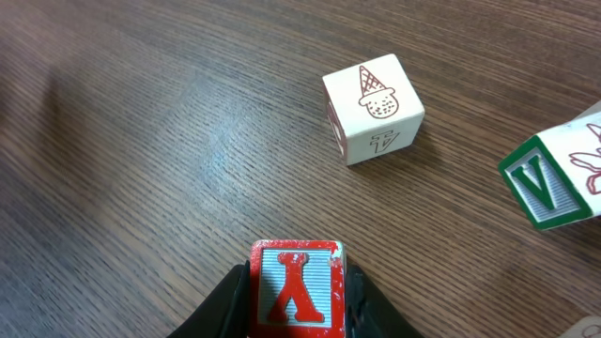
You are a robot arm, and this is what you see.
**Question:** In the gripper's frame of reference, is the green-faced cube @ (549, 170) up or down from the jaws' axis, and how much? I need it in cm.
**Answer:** up by 2.9 centimeters

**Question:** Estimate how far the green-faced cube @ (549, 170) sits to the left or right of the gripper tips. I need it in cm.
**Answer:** right by 8.3 centimeters

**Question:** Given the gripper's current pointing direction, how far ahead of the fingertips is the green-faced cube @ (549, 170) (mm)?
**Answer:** 19 millimeters

